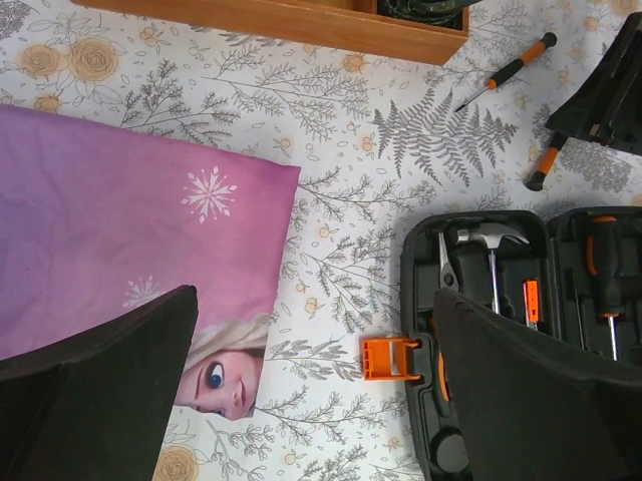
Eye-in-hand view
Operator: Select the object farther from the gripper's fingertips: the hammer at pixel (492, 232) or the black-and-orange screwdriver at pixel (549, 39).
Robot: black-and-orange screwdriver
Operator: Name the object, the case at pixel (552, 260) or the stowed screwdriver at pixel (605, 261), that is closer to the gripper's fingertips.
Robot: case
